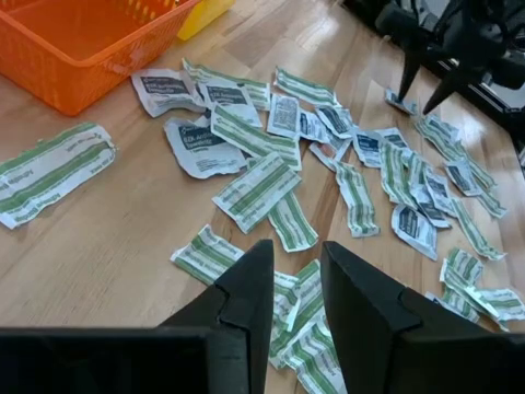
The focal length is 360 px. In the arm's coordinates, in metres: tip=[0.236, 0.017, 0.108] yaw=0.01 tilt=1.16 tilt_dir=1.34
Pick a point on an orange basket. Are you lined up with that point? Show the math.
Orange basket: pixel (83, 29)
Where the gripper would land, going straight down: (179, 366)
Error right in the picture ≈ -0.129 m
Error up in the picture ≈ 0.233 m
Picture right, in the arm's axes = (cos(yaw), sin(yaw)) = (cos(0.01), sin(0.01)) = (1.000, 0.010)
Picture up, in the arm's axes = (-sin(yaw), cos(yaw)) = (-0.010, 1.000)
Move = error right * picture right + error up * picture up = -0.129 * (1.000, 0.010) + 0.233 * (-0.010, 1.000) = (-0.131, 0.232) m
New position = tip + move = (0.236, 0.017) + (-0.131, 0.232) = (0.105, 0.249) m
Distance to move = sqrt((-0.131)^2 + 0.232^2) = 0.266 m
Lined up (within 0.02 m)? 0.266 >= 0.02, so no
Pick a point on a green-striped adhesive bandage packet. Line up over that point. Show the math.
Green-striped adhesive bandage packet: pixel (13, 190)
Where the gripper would land, going straight down: (179, 366)
Error right in the picture ≈ -0.109 m
Error up in the picture ≈ 0.073 m
Picture right, in the arm's axes = (cos(yaw), sin(yaw)) = (cos(0.01), sin(0.01)) = (1.000, 0.010)
Picture up, in the arm's axes = (-sin(yaw), cos(yaw)) = (-0.010, 1.000)
Move = error right * picture right + error up * picture up = -0.109 * (1.000, 0.010) + 0.073 * (-0.010, 1.000) = (-0.110, 0.072) m
New position = tip + move = (0.236, 0.017) + (-0.110, 0.072) = (0.126, 0.089) m
Distance to move = sqrt((-0.110)^2 + 0.072^2) = 0.131 m
Lined up to begin with (within 0.02 m)? 0.131 >= 0.02, so no
